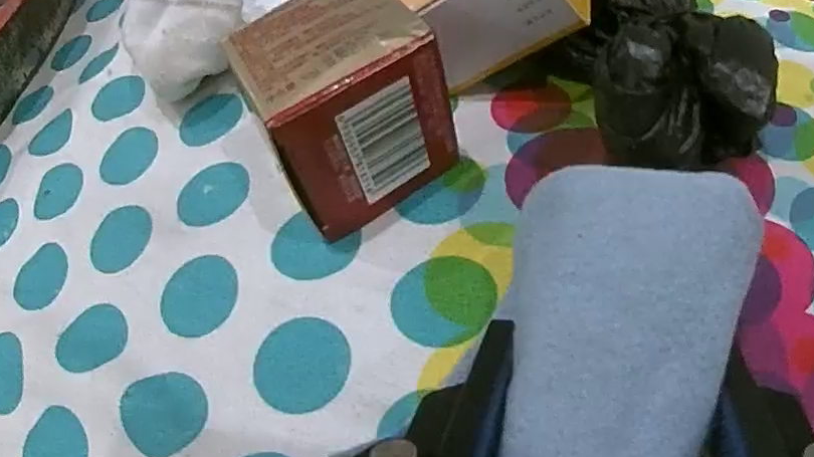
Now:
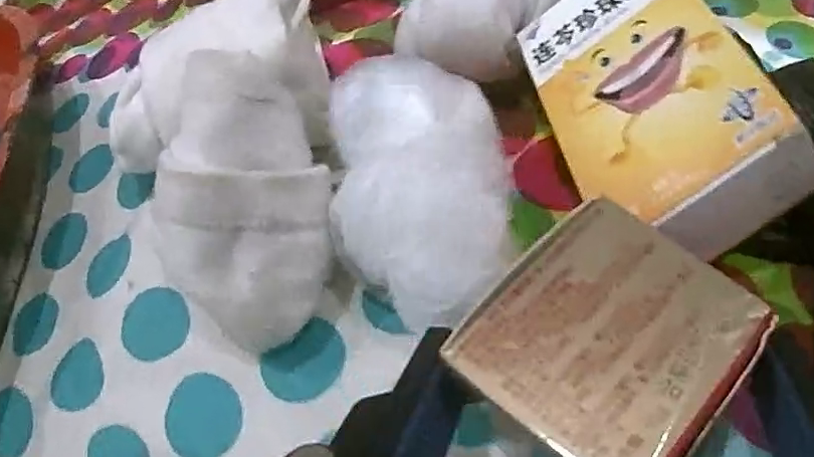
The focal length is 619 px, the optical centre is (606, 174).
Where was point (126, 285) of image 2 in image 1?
[105, 74]
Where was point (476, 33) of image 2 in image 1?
out of view
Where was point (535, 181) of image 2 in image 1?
hidden
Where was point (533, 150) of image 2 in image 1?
out of view
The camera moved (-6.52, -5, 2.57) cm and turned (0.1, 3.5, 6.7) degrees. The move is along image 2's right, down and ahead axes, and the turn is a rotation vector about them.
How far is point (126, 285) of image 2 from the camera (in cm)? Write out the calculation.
In image 1: (105, 74)
Lens distortion: too large to triangulate
Depth ~ 14.8 cm
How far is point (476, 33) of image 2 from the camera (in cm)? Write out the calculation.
In image 1: out of view, so can't triangulate
Depth ~ 17.6 cm
